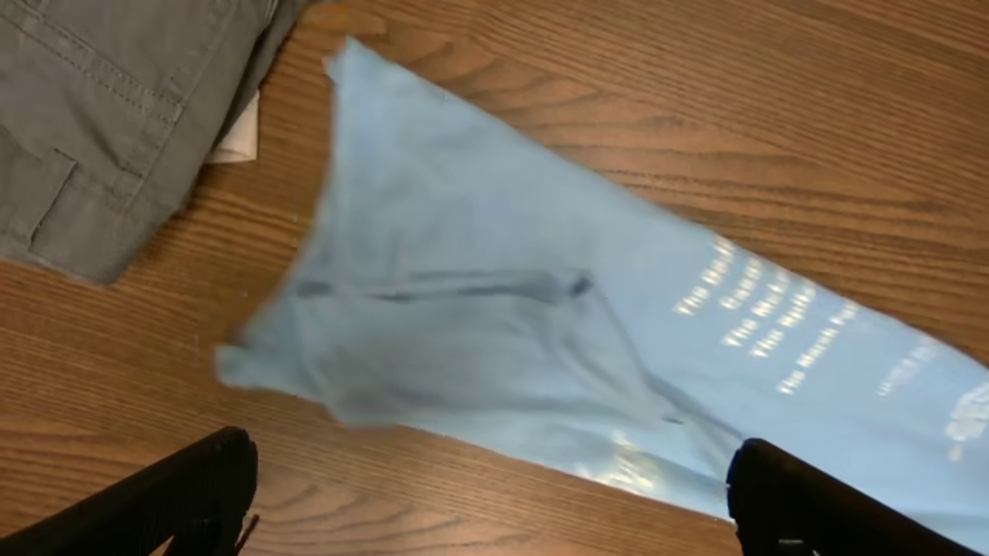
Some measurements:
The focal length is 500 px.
How far would the fingers have to move in a straight line to touch the light blue T-shirt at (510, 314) (meters)? No need to be exact.
Answer:
0.21 m
